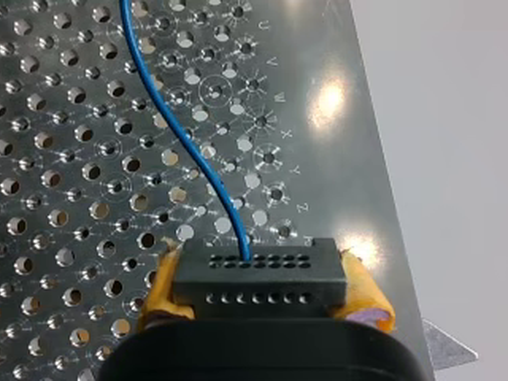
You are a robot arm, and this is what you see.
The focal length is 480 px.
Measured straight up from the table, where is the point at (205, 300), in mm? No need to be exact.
137 mm.
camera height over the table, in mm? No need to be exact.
247 mm.
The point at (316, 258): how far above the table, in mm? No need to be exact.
132 mm.
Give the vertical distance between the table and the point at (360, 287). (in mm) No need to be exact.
134 mm.
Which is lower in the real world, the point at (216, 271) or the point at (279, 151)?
The point at (279, 151).
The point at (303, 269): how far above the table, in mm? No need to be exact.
136 mm.
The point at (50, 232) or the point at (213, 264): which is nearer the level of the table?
The point at (50, 232).
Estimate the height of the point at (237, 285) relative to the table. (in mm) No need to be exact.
139 mm.
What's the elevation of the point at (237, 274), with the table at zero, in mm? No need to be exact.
136 mm.
